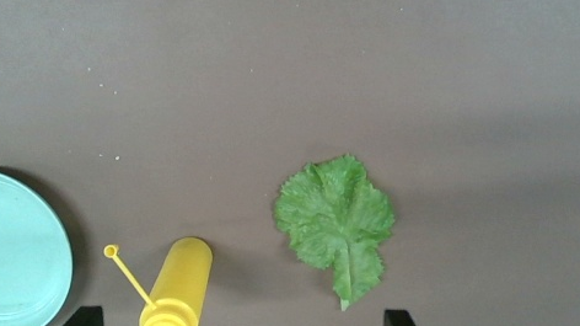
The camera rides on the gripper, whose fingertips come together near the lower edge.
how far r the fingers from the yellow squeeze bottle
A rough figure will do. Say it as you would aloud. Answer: two hundred forty-two millimetres
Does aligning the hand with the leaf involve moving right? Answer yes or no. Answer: yes
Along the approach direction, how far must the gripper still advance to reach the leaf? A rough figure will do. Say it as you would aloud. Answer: three hundred thirty-one millimetres
